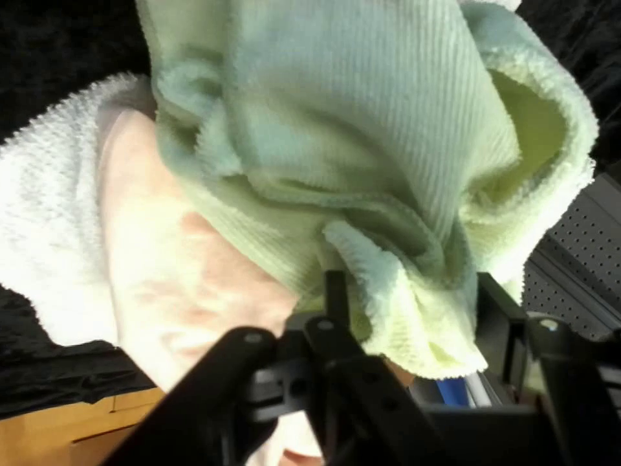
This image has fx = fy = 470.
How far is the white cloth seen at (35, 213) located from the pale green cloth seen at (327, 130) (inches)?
about 6.5 inches

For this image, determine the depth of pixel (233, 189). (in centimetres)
about 16.9 centimetres

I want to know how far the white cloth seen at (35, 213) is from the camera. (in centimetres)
about 23.6 centimetres

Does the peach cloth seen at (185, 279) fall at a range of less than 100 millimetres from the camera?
nope

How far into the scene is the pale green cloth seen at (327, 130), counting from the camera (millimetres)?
about 154 millimetres

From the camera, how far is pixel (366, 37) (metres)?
about 0.139 metres

